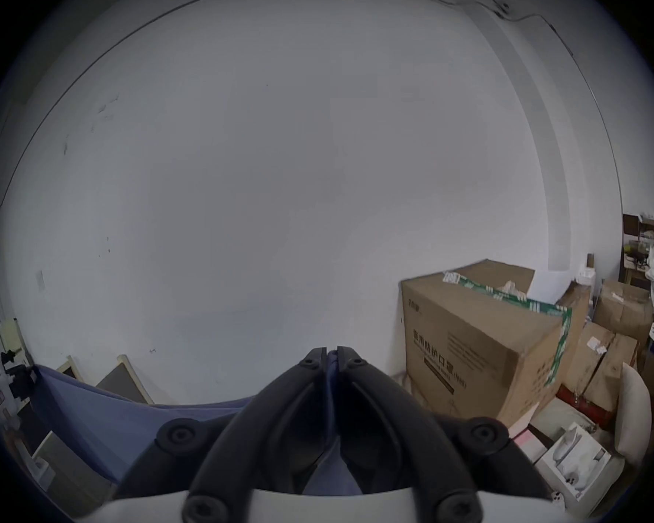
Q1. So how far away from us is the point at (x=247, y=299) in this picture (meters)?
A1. 0.796

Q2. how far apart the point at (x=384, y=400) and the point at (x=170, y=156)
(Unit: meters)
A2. 1.035

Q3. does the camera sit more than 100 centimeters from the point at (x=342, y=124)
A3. No

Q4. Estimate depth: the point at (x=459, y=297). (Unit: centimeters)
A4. 59.5

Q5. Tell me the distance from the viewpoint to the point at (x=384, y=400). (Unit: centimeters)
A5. 6.1

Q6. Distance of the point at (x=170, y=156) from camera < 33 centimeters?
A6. No

